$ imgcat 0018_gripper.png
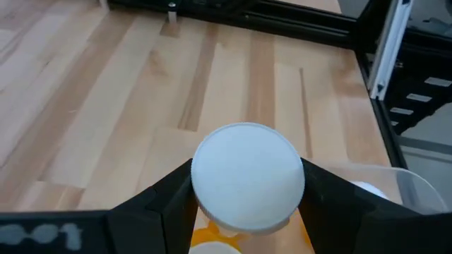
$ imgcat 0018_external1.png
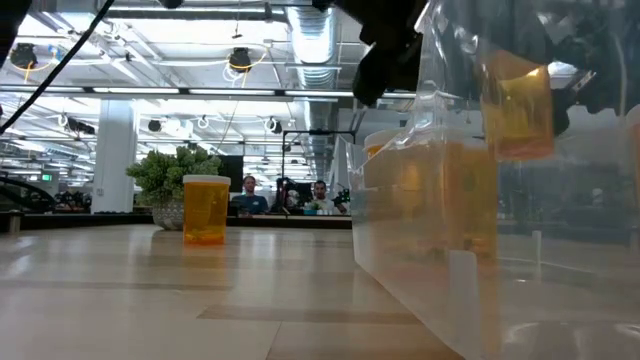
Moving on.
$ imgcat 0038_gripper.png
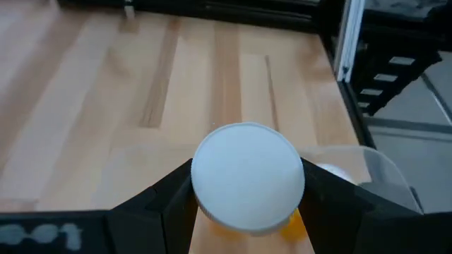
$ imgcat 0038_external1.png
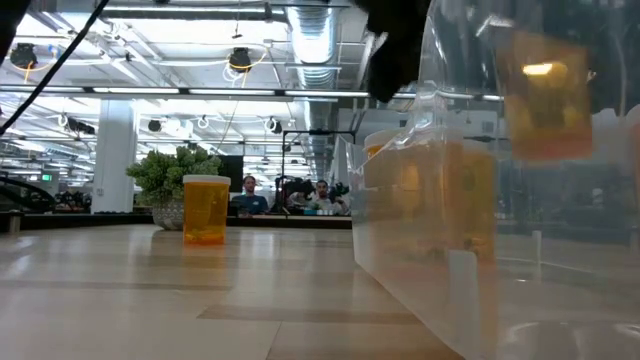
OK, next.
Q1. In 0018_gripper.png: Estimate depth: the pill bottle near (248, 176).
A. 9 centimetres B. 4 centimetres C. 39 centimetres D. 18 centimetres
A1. A

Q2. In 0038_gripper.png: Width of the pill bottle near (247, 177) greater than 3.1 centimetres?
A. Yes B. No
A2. A

